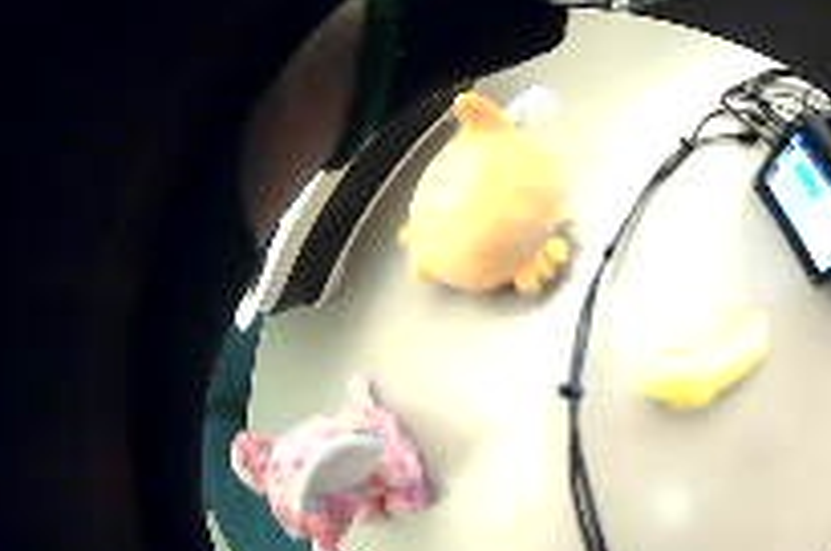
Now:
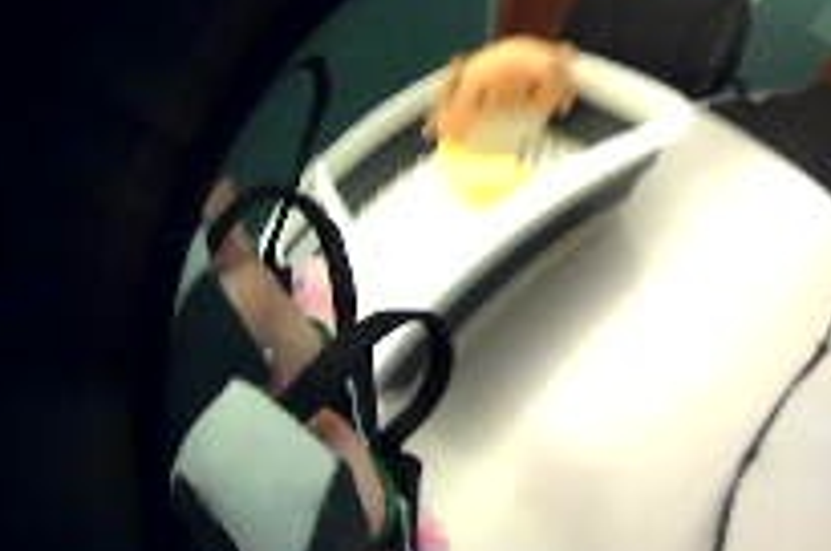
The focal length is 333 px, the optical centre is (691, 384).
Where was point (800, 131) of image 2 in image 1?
[730, 14]
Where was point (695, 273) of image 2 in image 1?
[551, 117]
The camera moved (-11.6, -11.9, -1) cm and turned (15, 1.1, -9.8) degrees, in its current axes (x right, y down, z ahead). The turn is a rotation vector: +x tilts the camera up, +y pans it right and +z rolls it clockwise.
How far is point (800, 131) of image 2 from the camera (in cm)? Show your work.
In image 1: (730, 14)
Lens distortion: too large to triangulate
Depth: about 128.2 cm
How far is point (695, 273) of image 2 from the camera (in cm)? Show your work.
In image 1: (551, 117)
Lens distortion: too large to triangulate
Depth: about 33.5 cm
